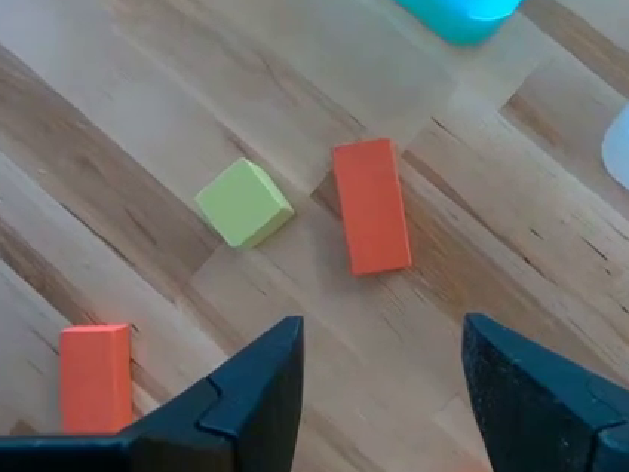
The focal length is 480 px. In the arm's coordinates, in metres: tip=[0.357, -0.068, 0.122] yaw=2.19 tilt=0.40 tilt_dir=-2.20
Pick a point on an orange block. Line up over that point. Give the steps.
Orange block: pixel (365, 161)
Spot straight below the gripper: (400, 296)
Offset right in the picture ≈ -0.016 m
Offset up in the picture ≈ 0.064 m
Picture right, in the arm's axes = (cos(yaw), sin(yaw)) = (cos(2.19), sin(2.19)) = (-0.580, 0.814)
Picture up, in the arm's axes = (-sin(yaw), cos(yaw)) = (-0.814, -0.580)
Move = offset right × picture right + offset up × picture up = -0.016 × (-0.580, 0.814) + 0.064 × (-0.814, -0.580) = (-0.043, -0.050) m
Target = tip + move = (0.357, -0.068) + (-0.043, -0.050) = (0.314, -0.118) m
Distance to move = √((-0.043)² + (-0.050)²) = 0.066 m
Already lined up (within 0.02 m)? 0.066 ≥ 0.02, so no
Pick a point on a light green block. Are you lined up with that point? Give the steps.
Light green block: pixel (242, 204)
Spot straight below the gripper: (400, 296)
Offset right in the picture ≈ -0.069 m
Offset up in the picture ≈ 0.042 m
Picture right, in the arm's axes = (cos(yaw), sin(yaw)) = (cos(2.19), sin(2.19)) = (-0.580, 0.814)
Picture up, in the arm's axes = (-sin(yaw), cos(yaw)) = (-0.814, -0.580)
Move = offset right × picture right + offset up × picture up = -0.069 × (-0.580, 0.814) + 0.042 × (-0.814, -0.580) = (0.006, -0.081) m
Target = tip + move = (0.357, -0.068) + (0.006, -0.081) = (0.363, -0.149) m
Distance to move = √(0.006² + (-0.081)²) = 0.081 m
Lined up (within 0.02 m)? 0.081 ≥ 0.02, so no
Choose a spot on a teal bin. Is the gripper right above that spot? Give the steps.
Teal bin: pixel (463, 11)
Spot straight below the gripper: (400, 296)
Offset right in the picture ≈ 0.025 m
Offset up in the picture ≈ 0.114 m
Picture right, in the arm's axes = (cos(yaw), sin(yaw)) = (cos(2.19), sin(2.19)) = (-0.580, 0.814)
Picture up, in the arm's axes = (-sin(yaw), cos(yaw)) = (-0.814, -0.580)
Move = offset right × picture right + offset up × picture up = 0.025 × (-0.580, 0.814) + 0.114 × (-0.814, -0.580) = (-0.107, -0.046) m
Target = tip + move = (0.357, -0.068) + (-0.107, -0.046) = (0.250, -0.114) m
Distance to move = √((-0.107)² + (-0.046)²) = 0.116 m
Lined up (within 0.02 m)? 0.116 ≥ 0.02, so no
